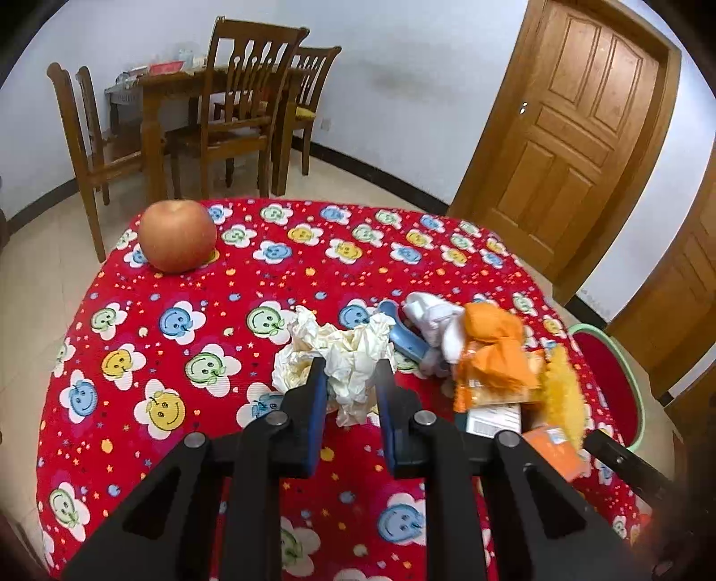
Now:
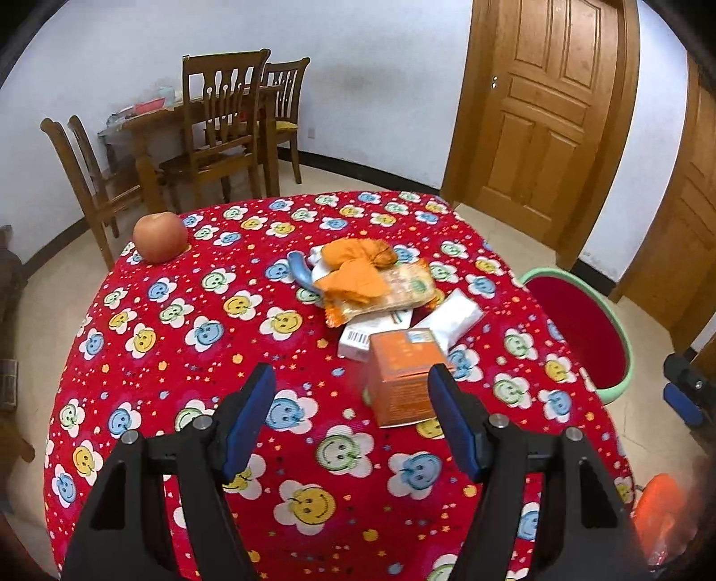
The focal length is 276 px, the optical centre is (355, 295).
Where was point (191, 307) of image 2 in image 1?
[237, 363]
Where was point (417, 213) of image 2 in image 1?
[482, 252]
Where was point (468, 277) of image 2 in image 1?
[542, 341]
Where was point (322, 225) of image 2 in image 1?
[393, 253]
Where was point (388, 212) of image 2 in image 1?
[456, 247]
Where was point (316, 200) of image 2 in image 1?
[377, 216]
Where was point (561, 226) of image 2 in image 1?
[564, 261]
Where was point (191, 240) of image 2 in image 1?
[218, 244]
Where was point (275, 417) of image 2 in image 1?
[393, 527]
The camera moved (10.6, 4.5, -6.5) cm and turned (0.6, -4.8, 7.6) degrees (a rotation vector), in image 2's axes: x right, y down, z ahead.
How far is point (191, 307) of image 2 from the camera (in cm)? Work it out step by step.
Same point in image 1: (237, 363)
Lens distortion: too large to triangulate
Depth by eye ≈ 24.3 cm
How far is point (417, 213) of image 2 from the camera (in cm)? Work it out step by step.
Same point in image 1: (482, 252)
Lens distortion: too large to triangulate
Depth by eye ≈ 41.2 cm
